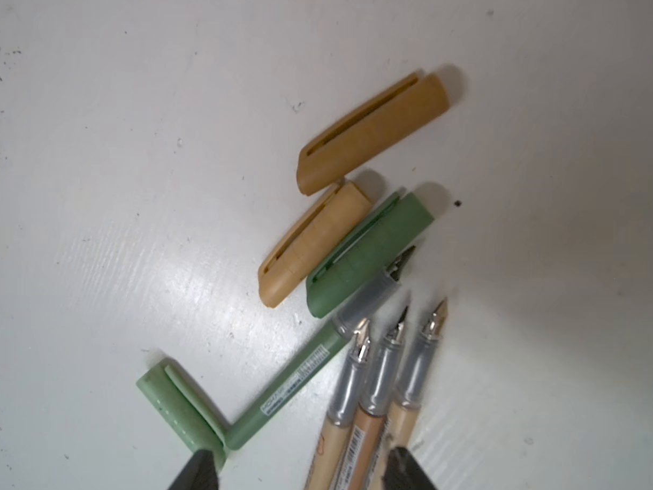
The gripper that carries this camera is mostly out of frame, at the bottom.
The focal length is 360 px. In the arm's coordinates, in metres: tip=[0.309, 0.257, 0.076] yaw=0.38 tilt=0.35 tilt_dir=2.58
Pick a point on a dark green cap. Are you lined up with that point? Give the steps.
Dark green cap: pixel (369, 253)
Where the gripper would land: (325, 366)
Offset right in the picture ≈ 0.016 m
Offset up in the picture ≈ 0.046 m
Picture right, in the arm's axes = (cos(yaw), sin(yaw)) = (cos(0.38), sin(0.38)) = (0.929, 0.371)
Picture up, in the arm's axes = (-sin(yaw), cos(yaw)) = (-0.371, 0.929)
Move = offset right · picture right + offset up · picture up = 0.016 · (0.929, 0.371) + 0.046 · (-0.371, 0.929) = (-0.002, 0.049) m
New position = tip + move = (0.309, 0.257) + (-0.002, 0.049) = (0.307, 0.306) m
Length of the move = √((-0.002)² + 0.049²) = 0.049 m
Lined up (within 0.02 m)? 0.049 ≥ 0.02, so no
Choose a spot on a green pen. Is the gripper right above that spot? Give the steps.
Green pen: pixel (297, 380)
Where the gripper would land: (325, 366)
Offset right in the picture ≈ -0.012 m
Offset up in the picture ≈ -0.007 m
Picture right, in the arm's axes = (cos(yaw), sin(yaw)) = (cos(0.38), sin(0.38)) = (0.929, 0.371)
Picture up, in the arm's axes = (-sin(yaw), cos(yaw)) = (-0.371, 0.929)
Move = offset right · picture right + offset up · picture up = -0.012 · (0.929, 0.371) + (-0.007) · (-0.371, 0.929) = (-0.009, -0.011) m
New position = tip + move = (0.309, 0.257) + (-0.009, -0.011) = (0.300, 0.246) m
Length of the move = √((-0.009)² + (-0.011)²) = 0.014 m
Lined up (within 0.02 m)? 0.014 < 0.02, so yes
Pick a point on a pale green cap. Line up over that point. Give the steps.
Pale green cap: pixel (177, 414)
Where the gripper would land: (325, 366)
Offset right in the picture ≈ -0.071 m
Offset up in the picture ≈ -0.031 m
Picture right, in the arm's axes = (cos(yaw), sin(yaw)) = (cos(0.38), sin(0.38)) = (0.929, 0.371)
Picture up, in the arm's axes = (-sin(yaw), cos(yaw)) = (-0.371, 0.929)
Move = offset right · picture right + offset up · picture up = -0.071 · (0.929, 0.371) + (-0.031) · (-0.371, 0.929) = (-0.054, -0.055) m
New position = tip + move = (0.309, 0.257) + (-0.054, -0.055) = (0.255, 0.202) m
Length of the move = √((-0.054)² + (-0.055)²) = 0.077 m
Already lined up (within 0.02 m)? 0.077 ≥ 0.02, so no
